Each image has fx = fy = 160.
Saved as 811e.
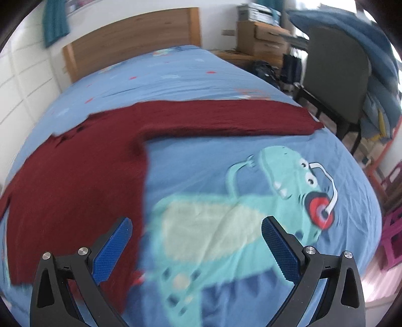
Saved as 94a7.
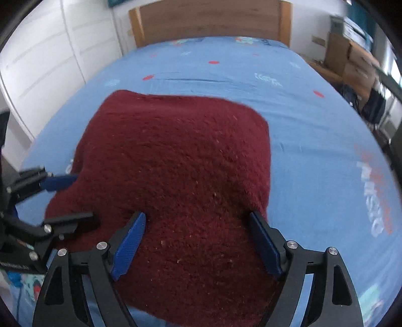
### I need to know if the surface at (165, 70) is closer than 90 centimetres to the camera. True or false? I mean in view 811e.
True

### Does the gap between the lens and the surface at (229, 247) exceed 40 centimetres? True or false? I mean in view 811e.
False

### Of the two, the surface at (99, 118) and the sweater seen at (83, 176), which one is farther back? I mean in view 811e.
The surface at (99, 118)

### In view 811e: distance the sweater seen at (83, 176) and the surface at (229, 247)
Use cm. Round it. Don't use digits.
Twenty-seven centimetres

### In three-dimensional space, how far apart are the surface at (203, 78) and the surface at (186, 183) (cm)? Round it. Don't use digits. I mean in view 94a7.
Forty centimetres

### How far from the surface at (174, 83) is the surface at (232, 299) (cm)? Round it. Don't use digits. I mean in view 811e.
Sixty-two centimetres

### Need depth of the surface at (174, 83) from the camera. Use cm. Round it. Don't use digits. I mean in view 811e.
Fifty-one centimetres

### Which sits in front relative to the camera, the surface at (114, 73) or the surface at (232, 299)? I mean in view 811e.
The surface at (232, 299)

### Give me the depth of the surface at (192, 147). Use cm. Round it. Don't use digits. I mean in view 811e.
Twenty-seven centimetres

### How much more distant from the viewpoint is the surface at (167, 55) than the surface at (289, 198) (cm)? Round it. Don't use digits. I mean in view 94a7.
Forty-eight centimetres

